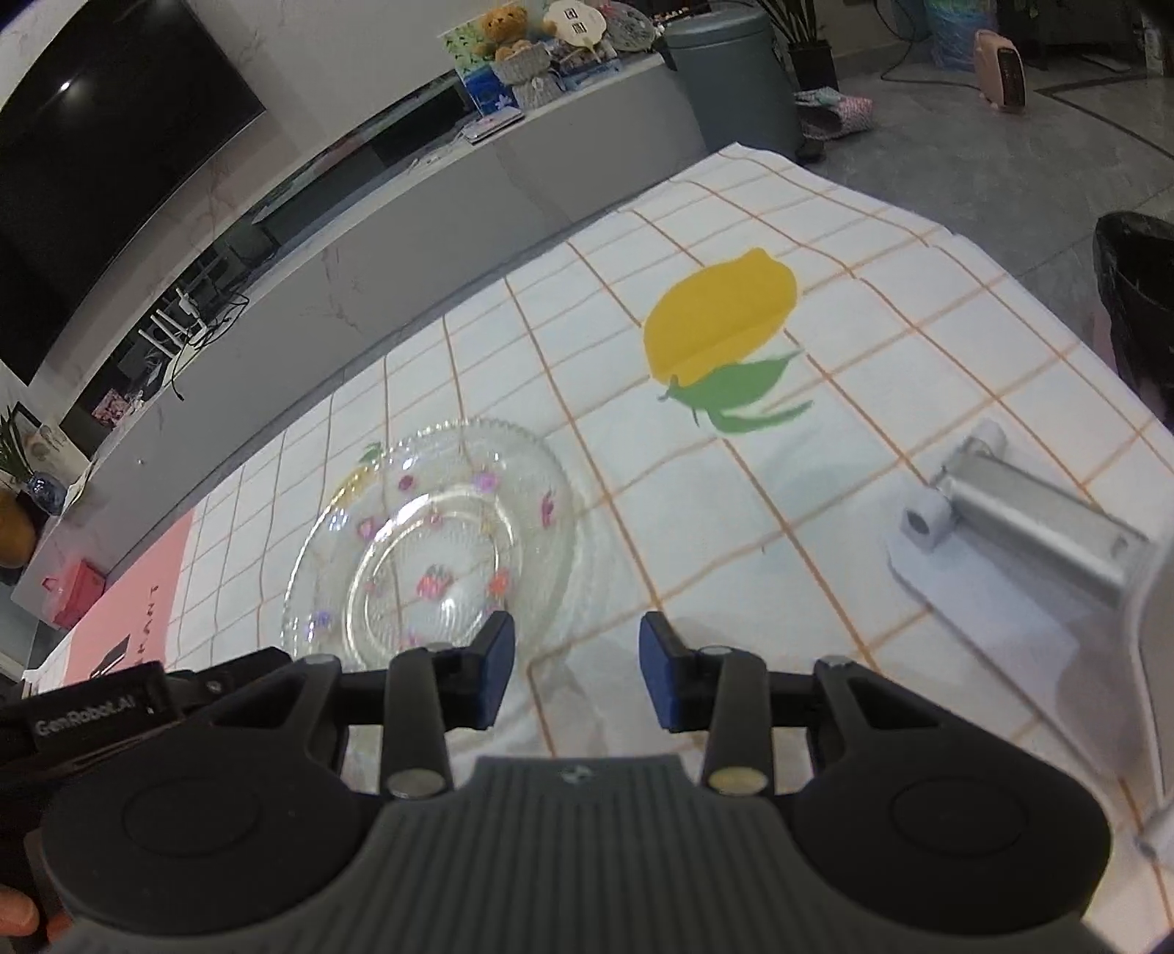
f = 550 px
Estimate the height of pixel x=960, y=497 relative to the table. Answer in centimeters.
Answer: 2.3 centimeters
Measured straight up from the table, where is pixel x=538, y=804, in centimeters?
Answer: 10.8 centimeters
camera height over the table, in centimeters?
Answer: 16.3 centimeters
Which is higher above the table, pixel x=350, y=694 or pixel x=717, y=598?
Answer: Pixel x=350, y=694
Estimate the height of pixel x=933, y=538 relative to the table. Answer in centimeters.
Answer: 1.6 centimeters
